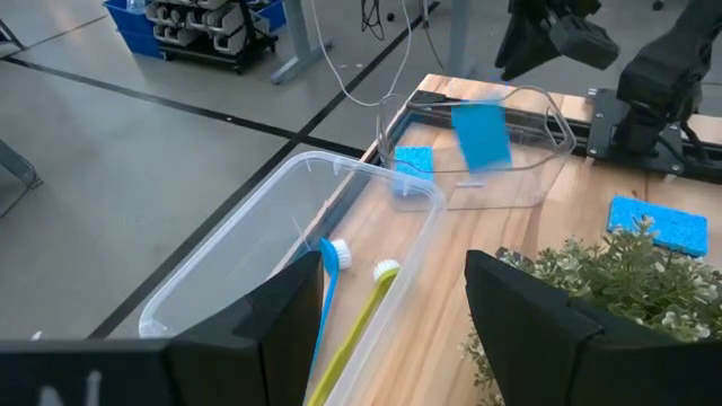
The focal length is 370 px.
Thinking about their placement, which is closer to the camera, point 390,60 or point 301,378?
point 301,378

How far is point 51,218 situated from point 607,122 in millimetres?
2398

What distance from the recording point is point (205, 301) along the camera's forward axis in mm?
348

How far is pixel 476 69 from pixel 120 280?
2.396 m

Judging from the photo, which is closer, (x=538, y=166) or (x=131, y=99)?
(x=538, y=166)

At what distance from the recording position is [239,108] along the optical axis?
96.09 inches

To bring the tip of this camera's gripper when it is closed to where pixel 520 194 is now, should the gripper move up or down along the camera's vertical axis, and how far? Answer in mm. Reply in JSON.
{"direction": "up", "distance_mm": 36}

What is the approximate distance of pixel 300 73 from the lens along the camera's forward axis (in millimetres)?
2705

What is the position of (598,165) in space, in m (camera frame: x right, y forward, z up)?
(0.370, 0.571, 0.065)

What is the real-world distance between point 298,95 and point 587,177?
220.9 centimetres

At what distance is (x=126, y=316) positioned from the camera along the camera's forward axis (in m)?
1.439

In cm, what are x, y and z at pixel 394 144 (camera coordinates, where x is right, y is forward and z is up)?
(5.4, 64.9, 10.9)

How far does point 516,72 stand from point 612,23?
3.269 m

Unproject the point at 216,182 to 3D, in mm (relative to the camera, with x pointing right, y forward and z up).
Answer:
(-791, 1951, 130)

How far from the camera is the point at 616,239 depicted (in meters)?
0.249

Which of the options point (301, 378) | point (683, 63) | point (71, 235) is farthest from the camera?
point (71, 235)

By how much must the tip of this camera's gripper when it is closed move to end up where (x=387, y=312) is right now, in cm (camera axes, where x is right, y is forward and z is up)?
(0.8, 17.3, -6.3)

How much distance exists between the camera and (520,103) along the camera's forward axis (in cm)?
63.1

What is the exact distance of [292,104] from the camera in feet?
7.931

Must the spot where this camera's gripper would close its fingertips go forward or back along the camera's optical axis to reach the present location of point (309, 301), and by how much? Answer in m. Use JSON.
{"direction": "back", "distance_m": 0.023}

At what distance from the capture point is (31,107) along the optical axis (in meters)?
2.709

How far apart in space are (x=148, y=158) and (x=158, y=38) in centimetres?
137.4

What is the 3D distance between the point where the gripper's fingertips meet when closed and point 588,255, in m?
0.202

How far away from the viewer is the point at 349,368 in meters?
0.253

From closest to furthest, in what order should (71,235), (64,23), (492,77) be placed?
(71,235) → (492,77) → (64,23)

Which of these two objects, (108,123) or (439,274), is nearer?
(439,274)

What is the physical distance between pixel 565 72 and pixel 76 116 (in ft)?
11.186
